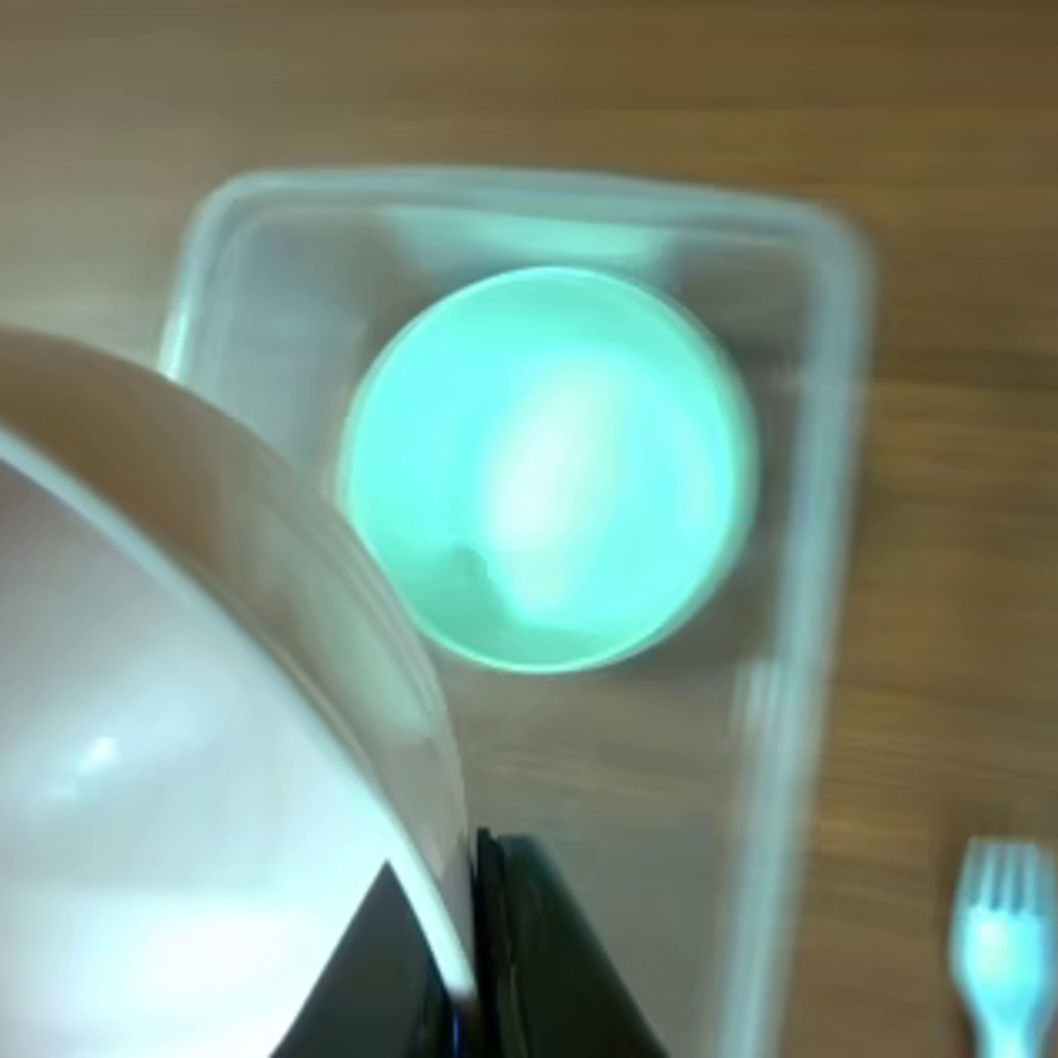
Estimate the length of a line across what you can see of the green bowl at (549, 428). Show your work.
Physical size ≈ 12.9 cm
Edge pixels: (444, 299), (666, 632)
Apparent size = √((666 − 444)² + (632 − 299)²) = 400 px
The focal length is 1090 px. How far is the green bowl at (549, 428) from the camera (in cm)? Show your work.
Depth = focal length × physical size / apparent size = 1090 × 12.9 / 400 = 35.2 cm
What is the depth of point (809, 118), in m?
0.37
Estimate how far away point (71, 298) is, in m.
0.43
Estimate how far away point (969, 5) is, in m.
0.36
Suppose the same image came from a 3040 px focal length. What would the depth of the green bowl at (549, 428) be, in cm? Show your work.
Depth = focal length × physical size / apparent size = 3040 × 12.9 / 400 = 98.0 cm
